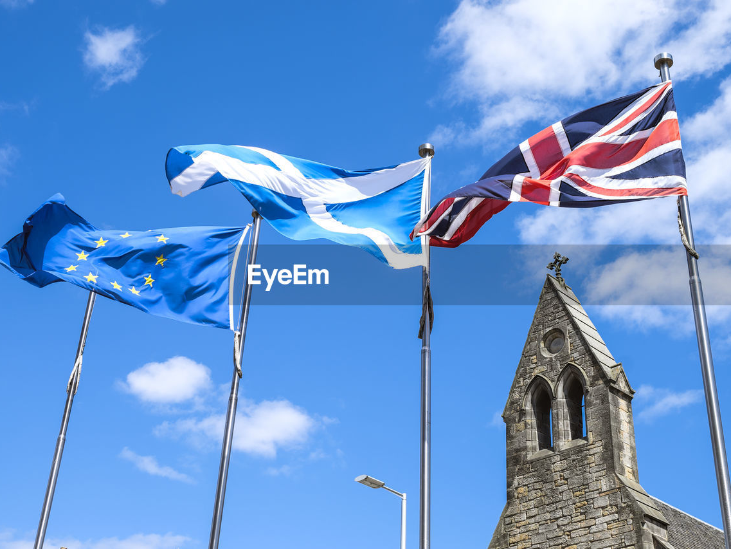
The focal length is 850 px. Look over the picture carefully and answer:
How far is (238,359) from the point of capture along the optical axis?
1331cm

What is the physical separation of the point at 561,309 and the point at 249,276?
31.1 ft

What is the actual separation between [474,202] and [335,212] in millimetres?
2194

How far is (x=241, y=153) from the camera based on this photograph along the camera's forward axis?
44.9 ft

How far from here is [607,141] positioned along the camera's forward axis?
481 inches

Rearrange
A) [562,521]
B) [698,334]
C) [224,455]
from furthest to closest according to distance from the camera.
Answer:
[562,521] → [224,455] → [698,334]

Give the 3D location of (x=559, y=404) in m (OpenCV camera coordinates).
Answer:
(4.47, 3.00, 19.75)

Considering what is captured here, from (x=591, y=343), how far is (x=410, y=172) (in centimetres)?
809

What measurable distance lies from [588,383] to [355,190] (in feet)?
27.7

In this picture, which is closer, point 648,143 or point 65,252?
point 648,143

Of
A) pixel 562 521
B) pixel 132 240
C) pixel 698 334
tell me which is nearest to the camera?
pixel 698 334

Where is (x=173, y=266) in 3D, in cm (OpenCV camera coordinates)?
(-328, -13, 1453)

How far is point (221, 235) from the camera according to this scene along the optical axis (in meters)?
14.9

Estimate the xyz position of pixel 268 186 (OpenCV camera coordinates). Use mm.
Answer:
(-1515, -1364, 13266)

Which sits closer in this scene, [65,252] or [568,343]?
[65,252]

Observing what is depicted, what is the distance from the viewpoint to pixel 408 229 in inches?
531

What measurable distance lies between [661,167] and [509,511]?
10128 millimetres

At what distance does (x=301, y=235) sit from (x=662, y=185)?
5.17m

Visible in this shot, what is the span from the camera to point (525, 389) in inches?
805

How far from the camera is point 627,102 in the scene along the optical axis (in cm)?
1249

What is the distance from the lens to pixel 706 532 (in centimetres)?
2348

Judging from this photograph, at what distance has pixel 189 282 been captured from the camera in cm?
1435
